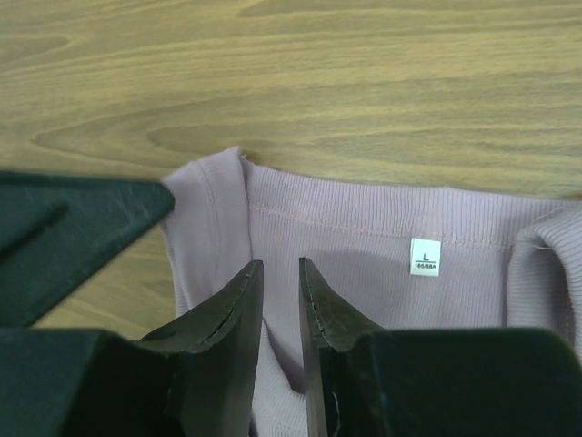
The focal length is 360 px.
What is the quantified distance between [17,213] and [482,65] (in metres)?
0.178

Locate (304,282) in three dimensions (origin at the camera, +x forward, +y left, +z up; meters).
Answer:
(0.114, -0.004, -0.019)

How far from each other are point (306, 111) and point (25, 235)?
5.08 inches

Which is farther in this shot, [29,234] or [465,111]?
[465,111]

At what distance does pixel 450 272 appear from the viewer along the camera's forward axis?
0.152 metres

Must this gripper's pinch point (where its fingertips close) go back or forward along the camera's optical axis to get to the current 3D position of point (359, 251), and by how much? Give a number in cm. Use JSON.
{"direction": "forward", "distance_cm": 2.0}

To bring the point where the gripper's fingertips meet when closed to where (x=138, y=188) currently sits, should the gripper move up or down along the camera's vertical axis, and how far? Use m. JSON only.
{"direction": "up", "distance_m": 0.030}

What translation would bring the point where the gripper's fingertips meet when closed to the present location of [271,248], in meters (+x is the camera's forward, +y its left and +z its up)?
(0.039, 0.006, 0.005)

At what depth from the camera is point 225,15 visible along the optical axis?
200mm

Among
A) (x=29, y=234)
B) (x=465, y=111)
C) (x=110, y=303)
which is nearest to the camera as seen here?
(x=29, y=234)

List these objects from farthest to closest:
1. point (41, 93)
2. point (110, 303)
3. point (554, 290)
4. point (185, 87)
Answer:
point (41, 93)
point (110, 303)
point (185, 87)
point (554, 290)

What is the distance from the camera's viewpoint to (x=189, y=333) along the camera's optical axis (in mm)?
75

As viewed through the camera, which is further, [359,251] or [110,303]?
[110,303]

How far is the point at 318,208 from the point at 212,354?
125 mm

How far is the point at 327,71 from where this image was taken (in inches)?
6.93

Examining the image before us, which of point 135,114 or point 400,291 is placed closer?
point 400,291

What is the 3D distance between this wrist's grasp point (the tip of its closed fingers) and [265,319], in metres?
0.053

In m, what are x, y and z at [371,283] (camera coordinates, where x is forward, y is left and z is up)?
(0.167, -0.037, -0.029)

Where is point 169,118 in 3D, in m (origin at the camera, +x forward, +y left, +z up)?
(0.218, 0.075, 0.062)

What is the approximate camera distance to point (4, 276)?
0.334 ft

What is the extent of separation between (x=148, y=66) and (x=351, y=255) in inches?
6.78

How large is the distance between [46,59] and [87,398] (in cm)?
31.9

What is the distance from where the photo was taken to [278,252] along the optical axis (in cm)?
18.7

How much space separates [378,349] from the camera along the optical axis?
3.3 centimetres

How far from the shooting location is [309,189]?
178 mm

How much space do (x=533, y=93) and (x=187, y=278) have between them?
0.551 ft

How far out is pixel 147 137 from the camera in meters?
0.225
